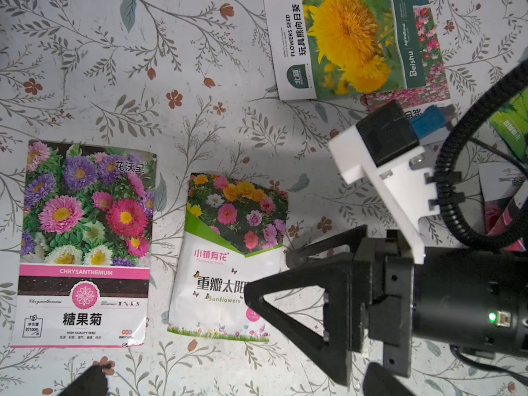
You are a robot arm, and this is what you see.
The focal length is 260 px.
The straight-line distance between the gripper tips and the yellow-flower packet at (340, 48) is 334 mm.
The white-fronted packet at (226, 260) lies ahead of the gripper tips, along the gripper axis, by 158 mm.
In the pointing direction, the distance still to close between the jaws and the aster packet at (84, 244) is 149 mm.
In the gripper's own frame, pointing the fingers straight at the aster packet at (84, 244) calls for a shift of 135 mm left and 32 mm down.
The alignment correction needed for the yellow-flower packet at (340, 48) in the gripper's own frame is 124 mm right and 128 mm up.
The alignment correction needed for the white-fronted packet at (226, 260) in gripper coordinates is 3 mm left and 55 mm down.
